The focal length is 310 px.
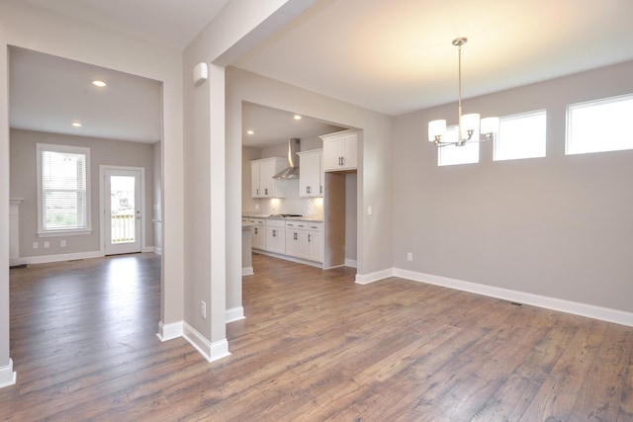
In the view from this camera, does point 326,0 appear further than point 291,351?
No

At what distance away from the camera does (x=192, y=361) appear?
2.45 meters

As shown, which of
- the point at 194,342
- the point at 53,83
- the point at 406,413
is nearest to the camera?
the point at 406,413

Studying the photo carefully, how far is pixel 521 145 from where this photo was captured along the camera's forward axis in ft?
12.9

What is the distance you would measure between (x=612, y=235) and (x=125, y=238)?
888 centimetres

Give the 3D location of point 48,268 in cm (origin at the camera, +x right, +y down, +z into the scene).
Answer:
(-505, 108, 577)

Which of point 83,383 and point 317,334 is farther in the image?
point 317,334

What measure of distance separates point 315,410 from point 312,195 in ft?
15.6

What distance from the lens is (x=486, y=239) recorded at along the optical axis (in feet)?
13.8

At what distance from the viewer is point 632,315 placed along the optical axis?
10.4 feet

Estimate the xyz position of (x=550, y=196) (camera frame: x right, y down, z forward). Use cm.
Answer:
(280, -18, 366)

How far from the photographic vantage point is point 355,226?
19.7 ft

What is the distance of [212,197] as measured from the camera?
2457 millimetres

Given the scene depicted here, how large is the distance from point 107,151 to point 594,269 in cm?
896

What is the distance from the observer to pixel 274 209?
7.95 metres

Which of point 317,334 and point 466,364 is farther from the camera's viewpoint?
point 317,334

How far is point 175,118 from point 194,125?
0.30 meters

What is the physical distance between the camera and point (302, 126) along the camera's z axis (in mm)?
5781

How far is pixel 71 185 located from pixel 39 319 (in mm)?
4494

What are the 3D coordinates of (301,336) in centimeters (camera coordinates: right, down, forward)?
(-15, 120, 291)

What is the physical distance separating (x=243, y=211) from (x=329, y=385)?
252 inches

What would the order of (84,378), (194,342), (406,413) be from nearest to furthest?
(406,413), (84,378), (194,342)

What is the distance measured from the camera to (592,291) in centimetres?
340
